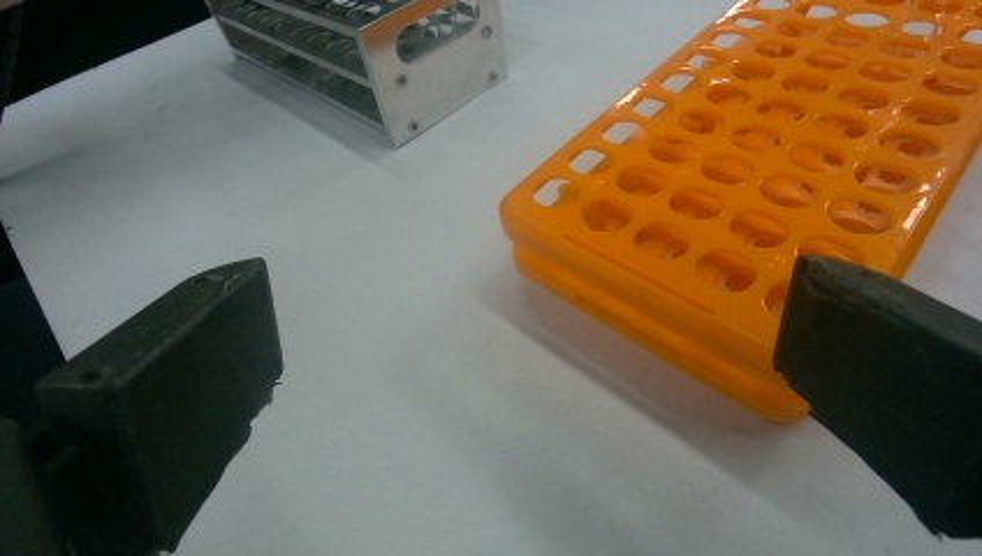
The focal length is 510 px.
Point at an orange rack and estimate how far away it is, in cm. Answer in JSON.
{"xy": [751, 174], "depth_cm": 18.2}
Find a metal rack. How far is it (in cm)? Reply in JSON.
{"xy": [371, 45], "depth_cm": 26.8}
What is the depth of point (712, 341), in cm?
14.8
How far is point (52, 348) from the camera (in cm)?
26.4
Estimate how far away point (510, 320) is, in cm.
21.6
